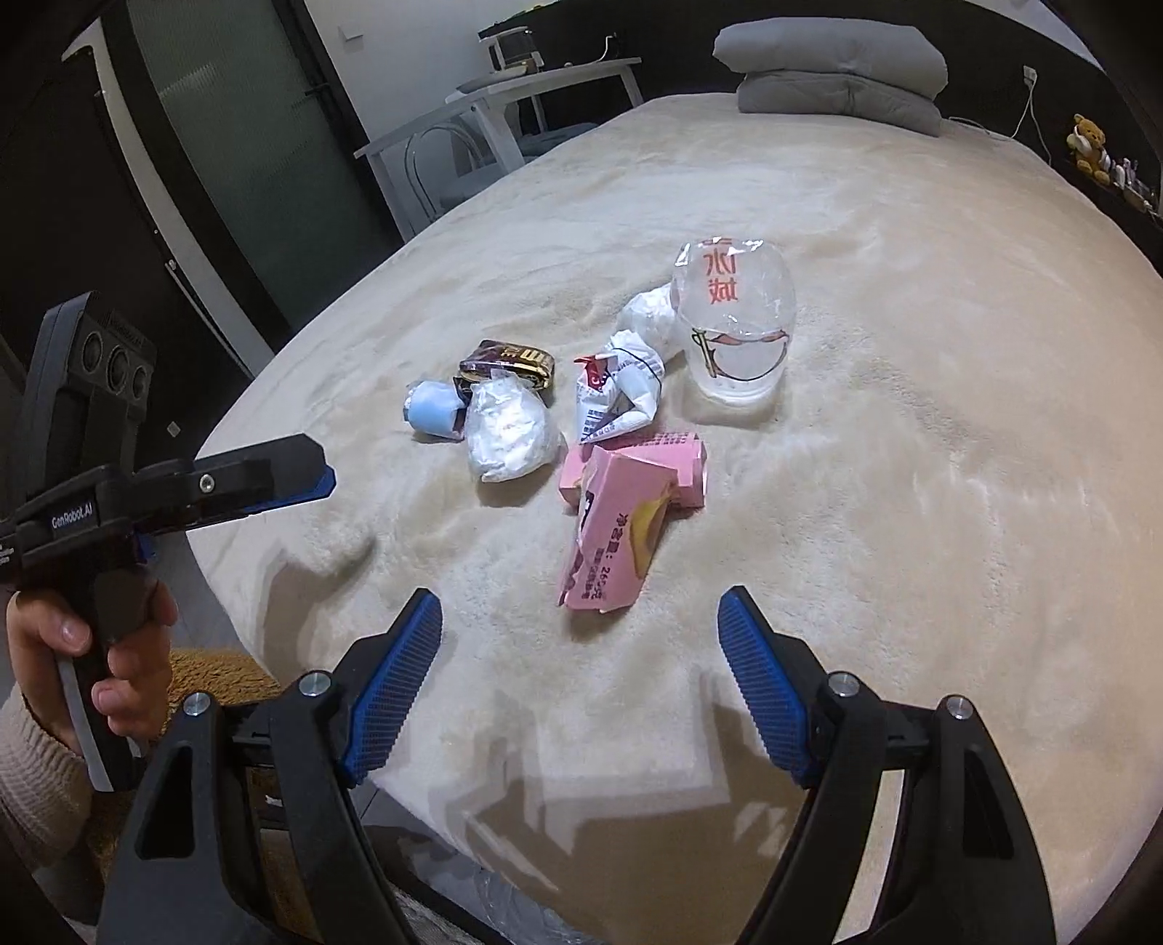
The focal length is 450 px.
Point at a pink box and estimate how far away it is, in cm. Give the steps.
Pixel: (627, 493)
Opposite edges: (589, 609), (637, 458)
Apparent size = √((637 − 589)² + (609 − 458)²) = 158 px
True size ≈ 6.1 cm
Depth = focal length × true size ÷ apparent size = 450 × 6.1 ÷ 158 = 17.4 cm
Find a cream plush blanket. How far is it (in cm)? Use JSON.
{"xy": [943, 507], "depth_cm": 15.9}
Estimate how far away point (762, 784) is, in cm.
12.9
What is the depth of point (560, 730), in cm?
17.0
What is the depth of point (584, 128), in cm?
140.9
